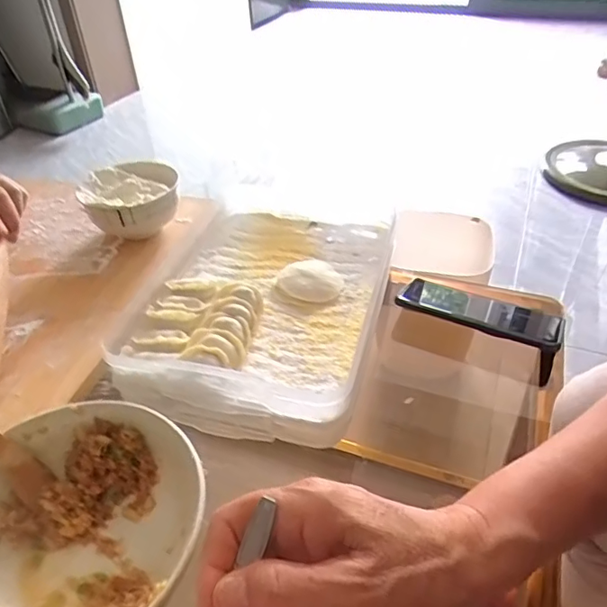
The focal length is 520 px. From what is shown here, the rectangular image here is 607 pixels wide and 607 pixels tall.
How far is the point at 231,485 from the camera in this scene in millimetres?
862

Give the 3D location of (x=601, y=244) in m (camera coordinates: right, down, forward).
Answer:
(0.957, -0.190, 1.685)

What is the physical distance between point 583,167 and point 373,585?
86.26 inches

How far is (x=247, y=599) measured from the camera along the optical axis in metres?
0.215

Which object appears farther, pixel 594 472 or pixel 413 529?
pixel 594 472

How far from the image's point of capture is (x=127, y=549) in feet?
1.213

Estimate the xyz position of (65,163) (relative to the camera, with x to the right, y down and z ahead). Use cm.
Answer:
(-92.1, -54.1, 202.7)

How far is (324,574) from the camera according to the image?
212 mm

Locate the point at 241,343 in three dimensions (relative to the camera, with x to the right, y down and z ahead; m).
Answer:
(-0.055, 0.036, 0.467)

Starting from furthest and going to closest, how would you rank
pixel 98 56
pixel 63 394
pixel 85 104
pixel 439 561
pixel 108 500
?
1. pixel 98 56
2. pixel 85 104
3. pixel 63 394
4. pixel 108 500
5. pixel 439 561

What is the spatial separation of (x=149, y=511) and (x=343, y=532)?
0.218 meters

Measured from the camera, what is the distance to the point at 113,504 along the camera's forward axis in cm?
39.8

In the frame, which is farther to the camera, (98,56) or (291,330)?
(98,56)

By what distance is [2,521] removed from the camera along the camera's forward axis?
372mm

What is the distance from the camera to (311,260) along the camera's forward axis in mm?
576

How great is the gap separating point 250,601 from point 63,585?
0.686 ft

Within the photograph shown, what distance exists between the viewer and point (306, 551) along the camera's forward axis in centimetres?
22.8

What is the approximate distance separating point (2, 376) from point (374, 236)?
419 mm

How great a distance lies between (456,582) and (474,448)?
878 millimetres

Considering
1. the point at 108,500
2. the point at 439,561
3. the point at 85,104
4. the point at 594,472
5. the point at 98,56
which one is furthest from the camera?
the point at 98,56

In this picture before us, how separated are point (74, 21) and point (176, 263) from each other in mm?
2093

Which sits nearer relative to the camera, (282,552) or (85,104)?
(282,552)

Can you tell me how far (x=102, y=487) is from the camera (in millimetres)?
389
